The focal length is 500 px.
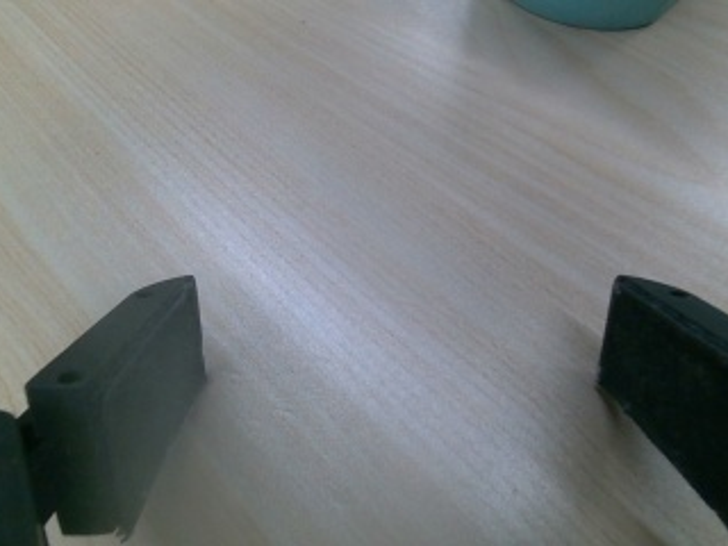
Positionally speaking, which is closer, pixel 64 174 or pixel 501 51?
pixel 64 174

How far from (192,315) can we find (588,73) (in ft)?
0.430

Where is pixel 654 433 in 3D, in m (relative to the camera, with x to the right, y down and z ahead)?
(0.046, 0.025, 0.078)

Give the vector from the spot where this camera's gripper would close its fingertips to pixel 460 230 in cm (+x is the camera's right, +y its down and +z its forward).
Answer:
(1.6, -1.7, 0.7)

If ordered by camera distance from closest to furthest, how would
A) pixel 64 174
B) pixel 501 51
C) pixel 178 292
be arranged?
1. pixel 178 292
2. pixel 64 174
3. pixel 501 51

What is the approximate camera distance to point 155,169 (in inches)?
5.02

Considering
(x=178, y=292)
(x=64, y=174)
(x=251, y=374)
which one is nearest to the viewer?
(x=178, y=292)

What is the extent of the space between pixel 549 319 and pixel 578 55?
0.294 feet

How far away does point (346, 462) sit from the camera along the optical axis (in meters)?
0.094

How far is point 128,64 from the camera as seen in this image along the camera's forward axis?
0.482 feet

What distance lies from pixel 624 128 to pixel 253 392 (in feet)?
0.388

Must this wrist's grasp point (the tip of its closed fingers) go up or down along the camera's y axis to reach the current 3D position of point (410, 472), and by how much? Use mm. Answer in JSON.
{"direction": "down", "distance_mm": 31}

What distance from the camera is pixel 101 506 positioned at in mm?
61

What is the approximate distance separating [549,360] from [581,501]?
2.7cm

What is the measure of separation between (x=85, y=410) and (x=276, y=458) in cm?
4.5

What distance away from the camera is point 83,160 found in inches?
5.08

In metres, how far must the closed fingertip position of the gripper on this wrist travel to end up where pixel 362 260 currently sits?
0.012

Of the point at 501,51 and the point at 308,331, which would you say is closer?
the point at 308,331

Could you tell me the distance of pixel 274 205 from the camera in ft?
0.402

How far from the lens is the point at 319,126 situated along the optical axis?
0.444ft

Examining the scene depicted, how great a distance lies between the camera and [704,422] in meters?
0.069

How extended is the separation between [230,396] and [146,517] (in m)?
0.026

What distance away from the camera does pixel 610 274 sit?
114mm

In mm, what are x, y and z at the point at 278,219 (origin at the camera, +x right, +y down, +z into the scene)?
(-21, -13, 121)

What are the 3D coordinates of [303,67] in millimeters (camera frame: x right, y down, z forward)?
(-18, -61, 147)

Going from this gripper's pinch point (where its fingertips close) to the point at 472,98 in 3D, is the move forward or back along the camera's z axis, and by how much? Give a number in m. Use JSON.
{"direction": "forward", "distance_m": 0.028}

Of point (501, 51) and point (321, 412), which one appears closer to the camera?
point (321, 412)
